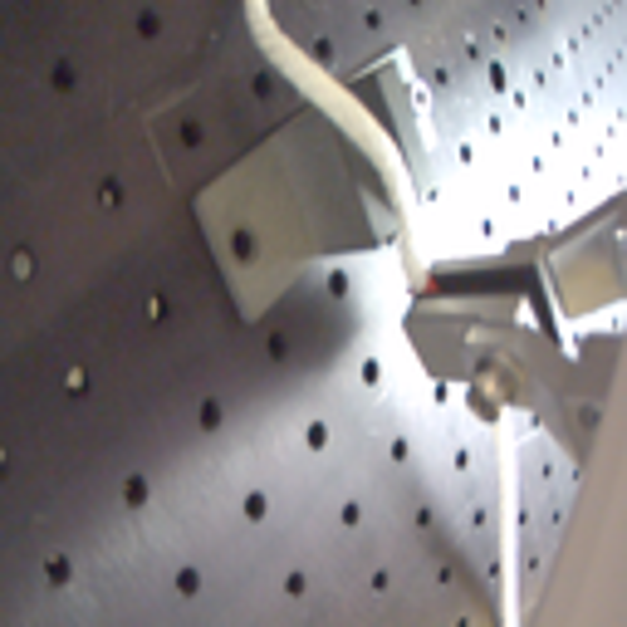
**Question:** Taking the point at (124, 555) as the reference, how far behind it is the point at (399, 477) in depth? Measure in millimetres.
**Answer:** My estimate is 53 mm.

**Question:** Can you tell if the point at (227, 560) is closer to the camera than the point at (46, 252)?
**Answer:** nope

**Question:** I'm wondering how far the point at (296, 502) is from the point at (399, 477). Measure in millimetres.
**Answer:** roughly 41 mm

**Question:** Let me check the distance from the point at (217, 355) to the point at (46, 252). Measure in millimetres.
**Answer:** Approximately 48 mm.

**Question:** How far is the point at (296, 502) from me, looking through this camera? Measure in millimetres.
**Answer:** Its depth is about 146 mm.

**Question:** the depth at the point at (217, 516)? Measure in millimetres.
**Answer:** Close to 132 mm.

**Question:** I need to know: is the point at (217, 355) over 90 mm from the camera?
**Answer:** yep

